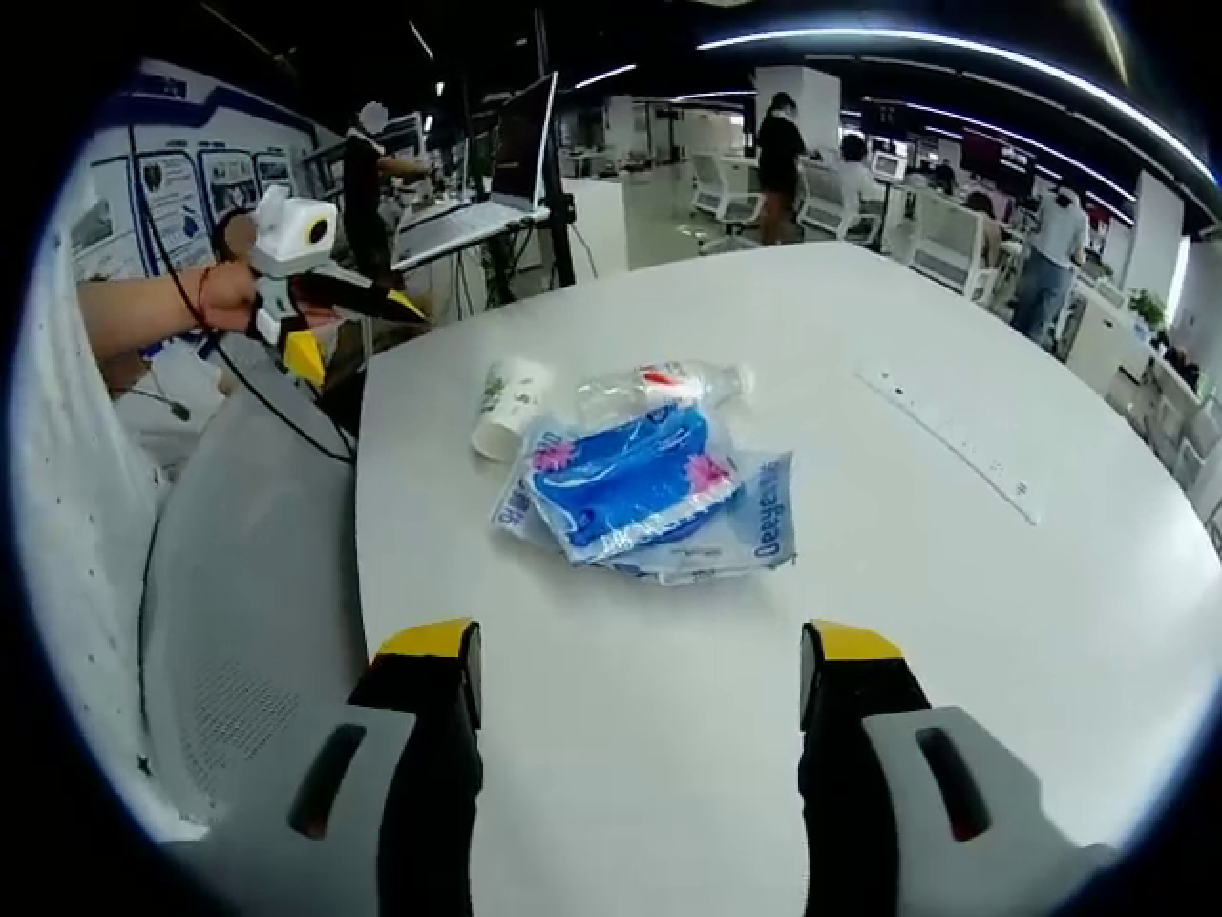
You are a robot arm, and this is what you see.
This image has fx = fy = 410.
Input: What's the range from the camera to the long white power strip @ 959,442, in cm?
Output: 34.4
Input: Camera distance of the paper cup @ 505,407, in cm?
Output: 34.0
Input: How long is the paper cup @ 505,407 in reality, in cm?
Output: 9.9
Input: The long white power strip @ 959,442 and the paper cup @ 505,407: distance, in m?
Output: 0.479
